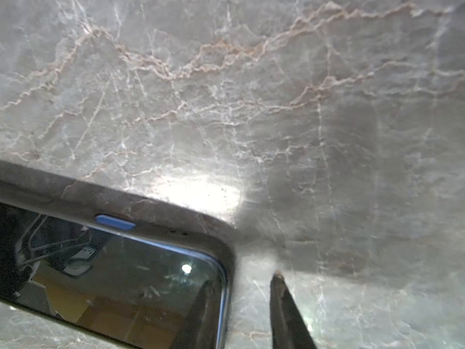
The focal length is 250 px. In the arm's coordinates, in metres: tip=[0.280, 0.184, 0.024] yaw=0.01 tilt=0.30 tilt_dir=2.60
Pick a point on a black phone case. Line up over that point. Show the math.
Black phone case: at (61, 203)
Going straight down, the gripper lands at: (248, 265)
Offset right in the picture ≈ -0.089 m
Offset up in the picture ≈ 0.019 m
Picture right, in the arm's axes = (cos(yaw), sin(yaw)) = (cos(0.01), sin(0.01)) = (1.000, 0.010)
Picture up, in the arm's axes = (-sin(yaw), cos(yaw)) = (-0.010, 1.000)
Move = offset right × picture right + offset up × picture up = -0.089 × (1.000, 0.010) + 0.019 × (-0.010, 1.000) = (-0.089, 0.018) m
Goal = tip + move = (0.280, 0.184) + (-0.089, 0.018) = (0.191, 0.202) m
Length of the move = √((-0.089)² + 0.018²) = 0.091 m
Lined up already (within 0.02 m)? 0.091 ≥ 0.02, so no
